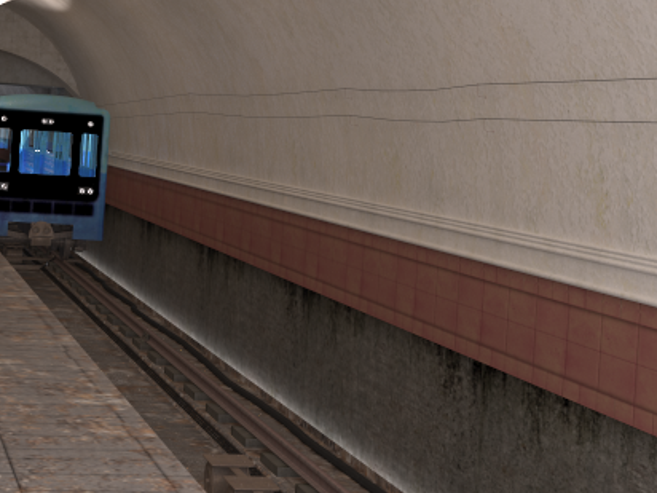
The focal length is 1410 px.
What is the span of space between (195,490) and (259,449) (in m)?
5.67

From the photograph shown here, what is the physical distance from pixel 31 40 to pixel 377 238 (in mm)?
16510

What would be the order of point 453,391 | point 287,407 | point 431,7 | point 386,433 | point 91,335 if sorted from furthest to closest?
point 91,335
point 287,407
point 386,433
point 453,391
point 431,7

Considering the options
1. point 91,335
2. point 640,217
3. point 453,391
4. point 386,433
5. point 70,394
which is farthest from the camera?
point 91,335

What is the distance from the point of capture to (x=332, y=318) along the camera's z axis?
1323 centimetres

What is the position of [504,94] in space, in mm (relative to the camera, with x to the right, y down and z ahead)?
(1132, -986, 9333)

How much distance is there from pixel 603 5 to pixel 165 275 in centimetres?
1319

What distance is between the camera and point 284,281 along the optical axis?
14.7 metres

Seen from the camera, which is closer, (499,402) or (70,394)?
(70,394)

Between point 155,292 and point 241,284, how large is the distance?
4820 millimetres

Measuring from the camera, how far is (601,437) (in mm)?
8612

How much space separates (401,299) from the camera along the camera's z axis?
1136cm

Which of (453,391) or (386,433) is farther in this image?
(386,433)

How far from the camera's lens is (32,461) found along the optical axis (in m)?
7.25

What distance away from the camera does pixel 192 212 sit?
723 inches

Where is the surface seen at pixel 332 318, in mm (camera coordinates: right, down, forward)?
(25, 652, 13226)

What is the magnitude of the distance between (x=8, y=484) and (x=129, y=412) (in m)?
1.94

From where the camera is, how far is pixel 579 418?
8.86m

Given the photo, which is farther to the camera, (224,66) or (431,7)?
(224,66)

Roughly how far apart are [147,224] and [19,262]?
6442 mm

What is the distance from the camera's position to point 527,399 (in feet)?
31.2

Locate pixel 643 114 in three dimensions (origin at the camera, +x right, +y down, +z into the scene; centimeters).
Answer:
(167, -72, 781)

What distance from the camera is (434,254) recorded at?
10753 mm
